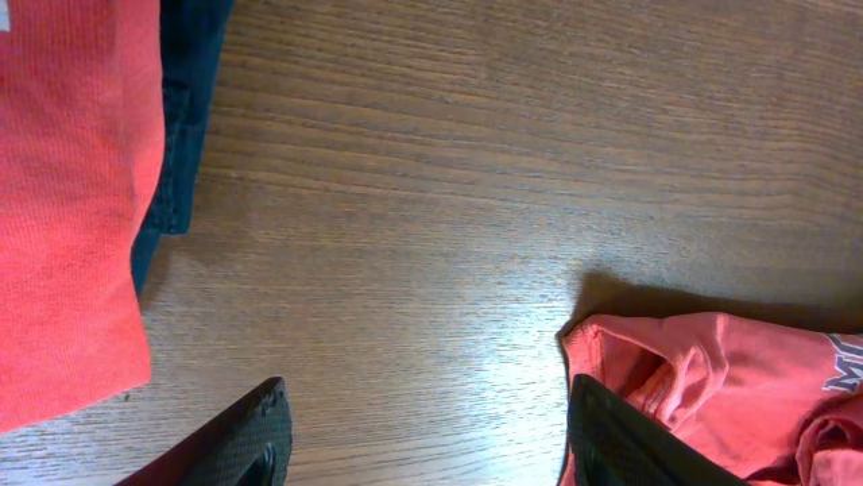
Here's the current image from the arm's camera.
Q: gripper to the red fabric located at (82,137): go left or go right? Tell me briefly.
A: Left, as far as I can tell.
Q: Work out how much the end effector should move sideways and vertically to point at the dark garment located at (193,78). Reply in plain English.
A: Needs 7.6 centimetres left and 5.9 centimetres up to point at the dark garment located at (193,78).
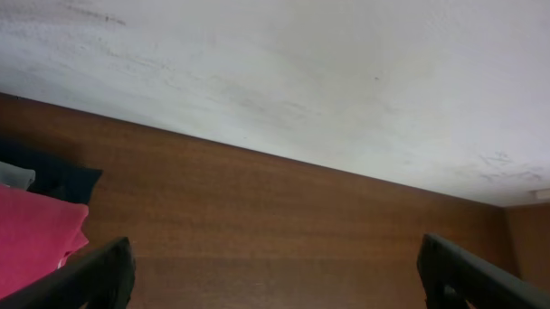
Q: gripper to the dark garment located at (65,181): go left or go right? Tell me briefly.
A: Left, as far as I can tell.
